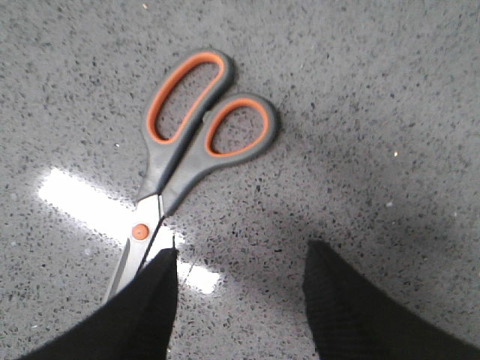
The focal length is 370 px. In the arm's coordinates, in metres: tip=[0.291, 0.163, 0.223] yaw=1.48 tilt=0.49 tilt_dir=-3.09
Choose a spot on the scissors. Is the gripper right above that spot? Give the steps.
Scissors: pixel (181, 159)
Where the gripper would land: (257, 245)
Offset right in the image: about -0.044 m
Offset up in the image: about 0.053 m
Image right, in the arm's axes = (cos(yaw), sin(yaw)) = (cos(1.48), sin(1.48)) = (0.091, 0.996)
Image up, in the arm's axes = (-sin(yaw), cos(yaw)) = (-0.996, 0.091)
Move = offset right * image right + offset up * image up = -0.044 * (0.091, 0.996) + 0.053 * (-0.996, 0.091) = (-0.057, -0.039) m
New position = tip + move = (0.291, 0.163) + (-0.057, -0.039) = (0.234, 0.124) m
Distance to move = sqrt((-0.057)^2 + (-0.039)^2) = 0.069 m
Lined up (within 0.02 m)? 0.069 >= 0.02, so no
